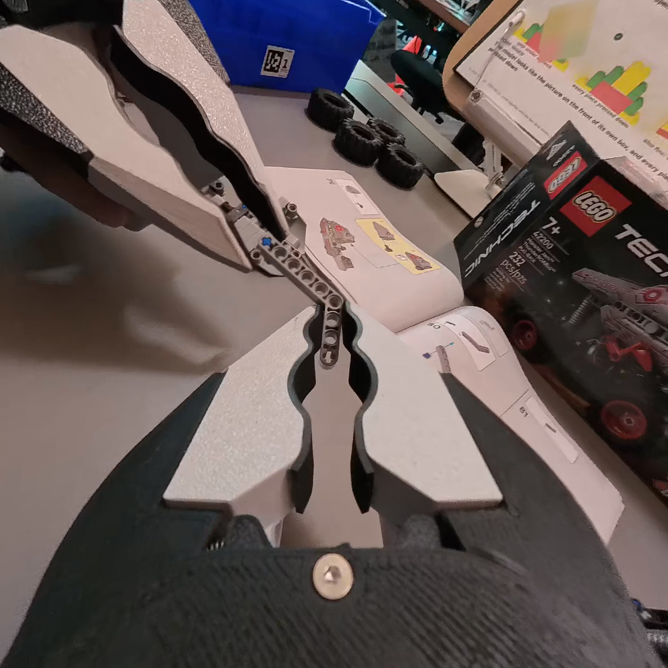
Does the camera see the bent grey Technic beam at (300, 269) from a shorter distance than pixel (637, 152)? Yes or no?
yes
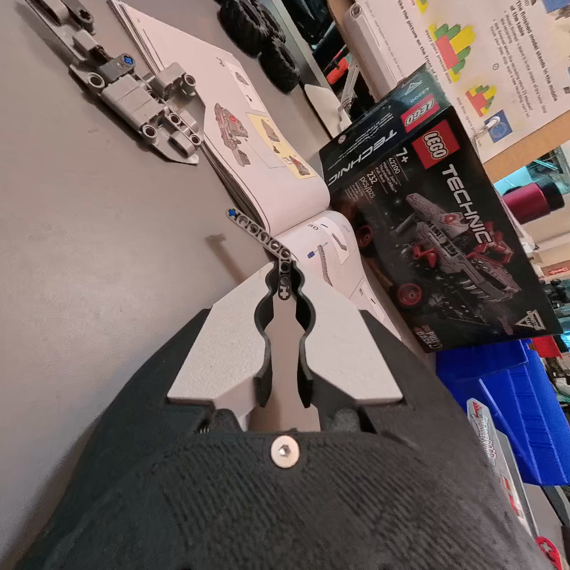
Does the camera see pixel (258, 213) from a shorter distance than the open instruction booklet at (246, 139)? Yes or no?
yes
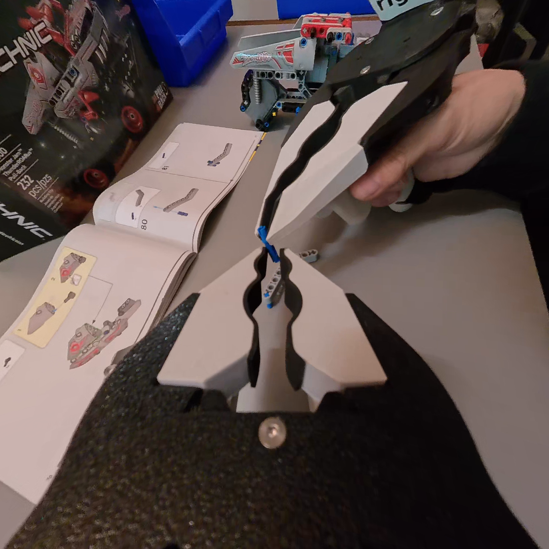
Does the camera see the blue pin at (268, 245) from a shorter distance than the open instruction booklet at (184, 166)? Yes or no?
yes
